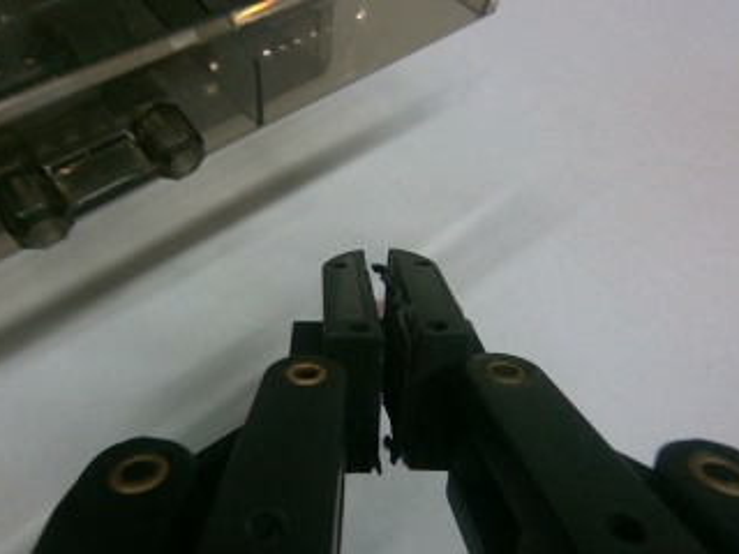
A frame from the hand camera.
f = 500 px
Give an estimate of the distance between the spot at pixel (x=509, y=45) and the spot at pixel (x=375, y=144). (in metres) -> 0.096 m
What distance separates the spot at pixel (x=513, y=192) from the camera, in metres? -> 0.200 m
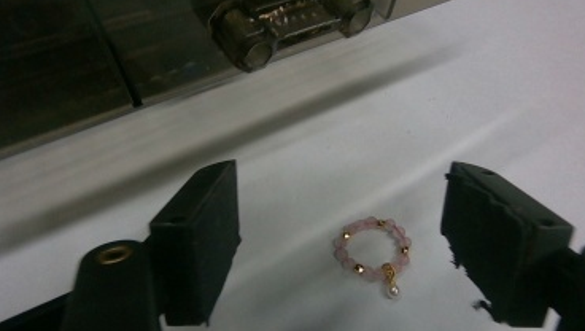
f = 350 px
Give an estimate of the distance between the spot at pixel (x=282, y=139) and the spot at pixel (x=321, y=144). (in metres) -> 0.019 m
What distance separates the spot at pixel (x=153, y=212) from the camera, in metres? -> 0.139 m
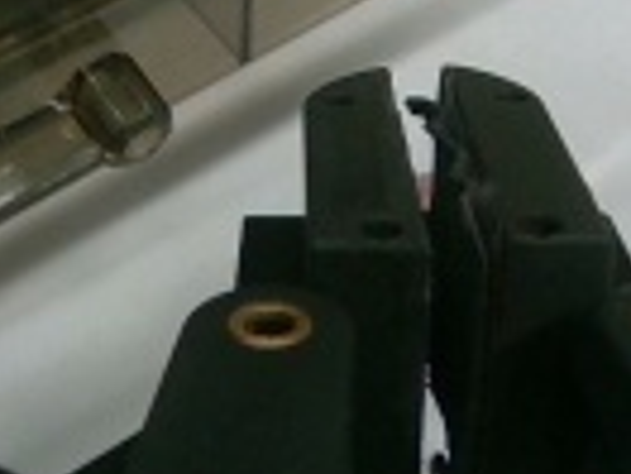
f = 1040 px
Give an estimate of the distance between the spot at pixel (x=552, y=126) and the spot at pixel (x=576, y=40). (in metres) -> 0.155 m
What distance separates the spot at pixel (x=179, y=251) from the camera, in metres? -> 0.209 m
